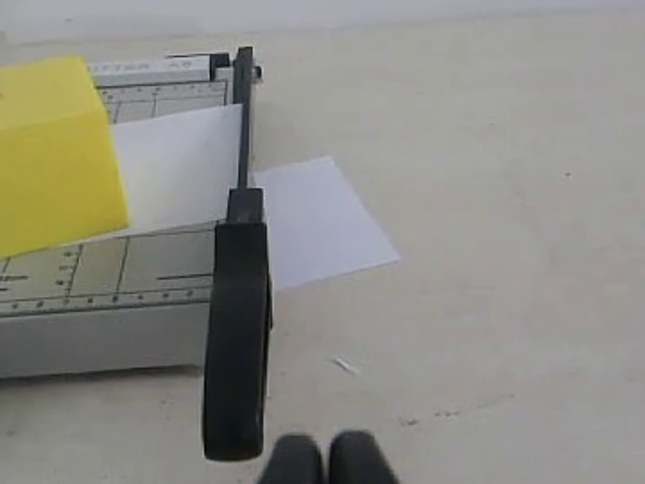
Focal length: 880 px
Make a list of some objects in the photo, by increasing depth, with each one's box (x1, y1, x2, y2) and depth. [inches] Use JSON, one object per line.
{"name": "white paper sheet", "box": [81, 106, 242, 244], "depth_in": 17.2}
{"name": "white paper sheet", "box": [254, 158, 400, 290], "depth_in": 18.0}

